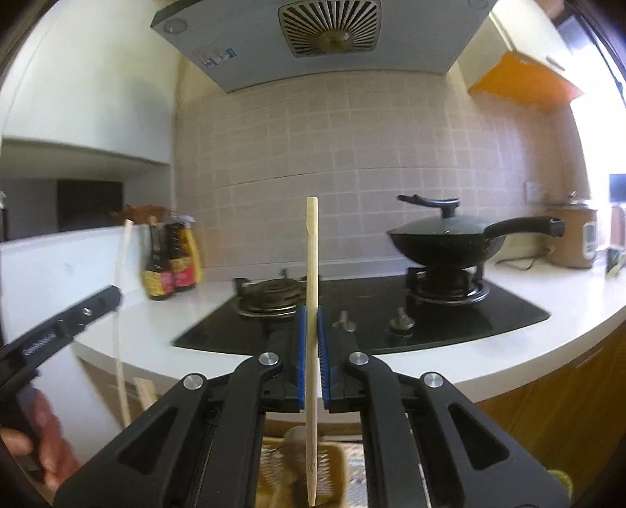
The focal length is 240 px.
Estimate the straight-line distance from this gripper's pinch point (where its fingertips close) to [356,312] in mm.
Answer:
371

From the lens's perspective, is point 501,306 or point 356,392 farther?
point 501,306

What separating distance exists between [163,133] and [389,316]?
1027 mm

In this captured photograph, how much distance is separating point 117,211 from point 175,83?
2.153 feet

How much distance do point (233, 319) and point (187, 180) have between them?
66.0 centimetres

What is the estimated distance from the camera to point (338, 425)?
0.847 feet

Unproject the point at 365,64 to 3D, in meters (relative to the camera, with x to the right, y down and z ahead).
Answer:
(0.201, -0.711, 0.680)

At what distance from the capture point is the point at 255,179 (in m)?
0.822

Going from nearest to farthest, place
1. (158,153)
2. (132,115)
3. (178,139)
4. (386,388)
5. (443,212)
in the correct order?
(386,388), (443,212), (132,115), (158,153), (178,139)

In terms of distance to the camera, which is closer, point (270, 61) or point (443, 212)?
point (443, 212)

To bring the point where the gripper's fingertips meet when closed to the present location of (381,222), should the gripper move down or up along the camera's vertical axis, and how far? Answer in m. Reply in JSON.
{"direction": "up", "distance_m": 0.145}

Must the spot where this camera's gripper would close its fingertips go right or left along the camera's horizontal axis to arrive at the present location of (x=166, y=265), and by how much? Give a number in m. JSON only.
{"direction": "left", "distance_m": 0.471}

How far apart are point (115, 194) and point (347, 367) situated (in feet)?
4.099

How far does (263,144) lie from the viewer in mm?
799

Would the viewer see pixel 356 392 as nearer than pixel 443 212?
Yes

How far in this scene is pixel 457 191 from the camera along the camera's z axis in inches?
28.87

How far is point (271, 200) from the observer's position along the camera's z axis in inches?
32.55

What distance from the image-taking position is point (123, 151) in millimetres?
568

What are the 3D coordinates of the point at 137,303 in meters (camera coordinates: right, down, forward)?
(-0.565, 0.159, 0.623)

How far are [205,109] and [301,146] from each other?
18.40 inches

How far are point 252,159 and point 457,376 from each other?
86.2cm

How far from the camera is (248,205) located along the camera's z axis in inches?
33.07

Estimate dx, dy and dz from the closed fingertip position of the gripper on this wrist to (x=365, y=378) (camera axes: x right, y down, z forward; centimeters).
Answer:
(1.6, 0.4, -6.0)

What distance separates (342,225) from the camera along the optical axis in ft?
2.653

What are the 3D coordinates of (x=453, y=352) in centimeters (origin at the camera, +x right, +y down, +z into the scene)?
(20.6, 14.3, 28.6)

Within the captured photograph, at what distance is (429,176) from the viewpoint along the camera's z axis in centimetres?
74.2

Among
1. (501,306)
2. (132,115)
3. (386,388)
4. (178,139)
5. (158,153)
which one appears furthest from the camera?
(178,139)
